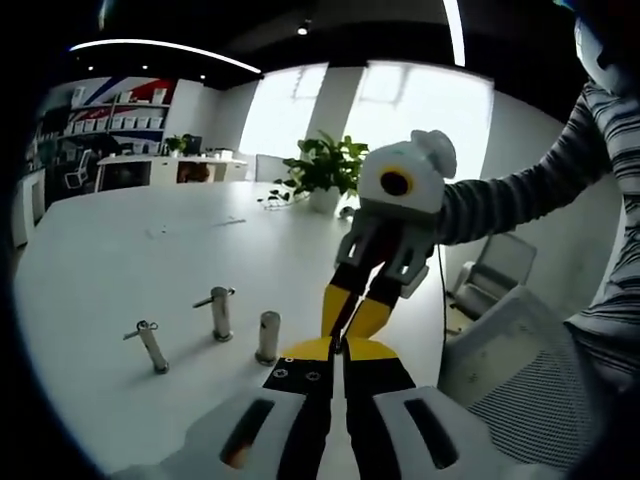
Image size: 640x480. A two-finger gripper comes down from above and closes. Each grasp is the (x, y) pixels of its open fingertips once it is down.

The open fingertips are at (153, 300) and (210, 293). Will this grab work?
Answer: No

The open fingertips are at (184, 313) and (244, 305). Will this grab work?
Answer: Yes

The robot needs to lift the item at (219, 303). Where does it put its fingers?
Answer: [[184, 317], [247, 308]]

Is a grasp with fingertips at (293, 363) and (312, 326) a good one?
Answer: No

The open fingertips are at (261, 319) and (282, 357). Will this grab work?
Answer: Yes

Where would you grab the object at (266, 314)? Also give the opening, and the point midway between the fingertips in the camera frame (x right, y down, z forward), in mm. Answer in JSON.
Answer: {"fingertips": [[256, 328], [282, 347]], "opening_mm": 35, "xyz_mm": [-66, 93, 191]}

